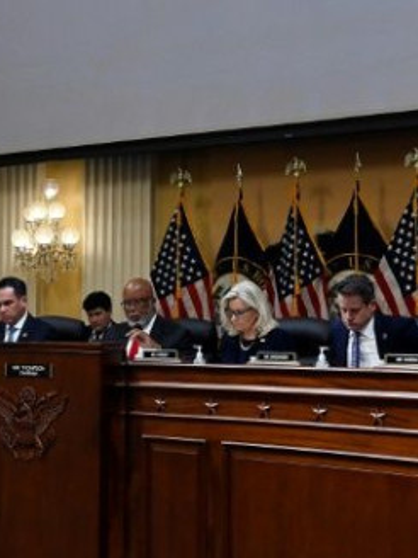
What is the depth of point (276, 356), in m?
4.719
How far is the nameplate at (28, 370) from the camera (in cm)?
491.4
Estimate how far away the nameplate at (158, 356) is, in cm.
525.4
